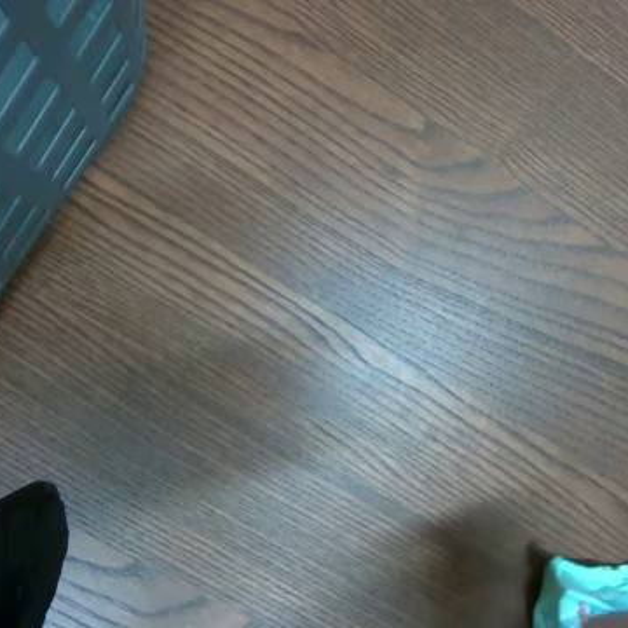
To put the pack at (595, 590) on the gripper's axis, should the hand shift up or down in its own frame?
down
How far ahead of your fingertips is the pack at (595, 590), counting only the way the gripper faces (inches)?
6.0 in
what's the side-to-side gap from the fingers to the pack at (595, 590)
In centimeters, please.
right 14.1 cm
